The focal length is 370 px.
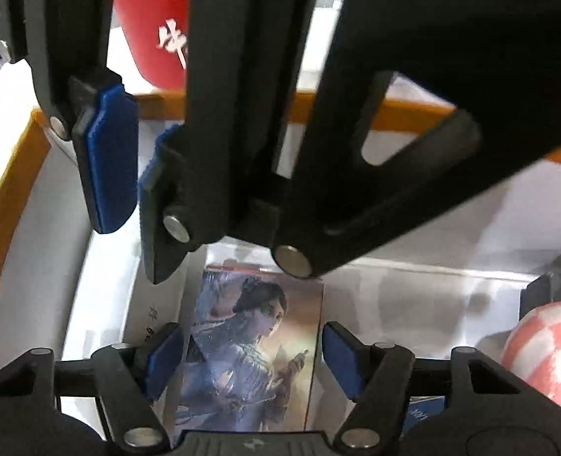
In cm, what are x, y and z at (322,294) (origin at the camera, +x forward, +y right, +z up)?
(16.2, 1.9, -2.9)

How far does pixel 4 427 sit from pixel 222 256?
0.443ft

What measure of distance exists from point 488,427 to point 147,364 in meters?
0.089

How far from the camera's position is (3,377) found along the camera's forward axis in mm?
65

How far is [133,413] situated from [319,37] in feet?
0.802

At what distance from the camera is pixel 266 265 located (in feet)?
0.581

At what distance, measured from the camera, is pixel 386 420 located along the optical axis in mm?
64

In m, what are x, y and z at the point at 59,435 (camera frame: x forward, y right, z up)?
(0.051, -0.039, -0.037)

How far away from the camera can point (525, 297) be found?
0.156m

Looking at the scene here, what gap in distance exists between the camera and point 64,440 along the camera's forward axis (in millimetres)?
50

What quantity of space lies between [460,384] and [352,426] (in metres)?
0.030

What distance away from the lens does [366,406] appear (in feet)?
0.230

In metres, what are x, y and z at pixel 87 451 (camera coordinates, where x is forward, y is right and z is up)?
(0.049, -0.032, -0.038)

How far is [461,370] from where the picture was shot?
0.080m

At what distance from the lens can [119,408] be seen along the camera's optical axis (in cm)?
6.5

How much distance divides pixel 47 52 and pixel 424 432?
102mm

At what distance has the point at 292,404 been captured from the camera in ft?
0.466
